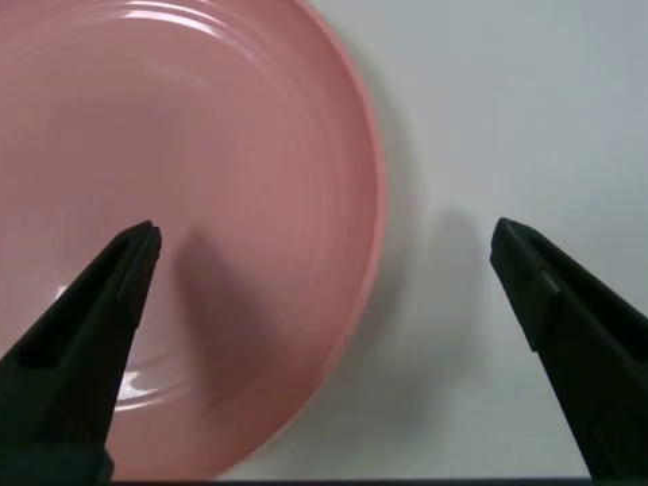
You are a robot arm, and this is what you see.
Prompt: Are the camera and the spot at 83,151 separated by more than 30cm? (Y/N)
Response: N

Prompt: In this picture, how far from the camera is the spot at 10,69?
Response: Somewhere near 14.4cm.

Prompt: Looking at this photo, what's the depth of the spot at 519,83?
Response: Roughly 14.5cm.

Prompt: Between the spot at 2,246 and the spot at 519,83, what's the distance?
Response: I get 17.6cm.

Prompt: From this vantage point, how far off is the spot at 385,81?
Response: Roughly 14.5cm.

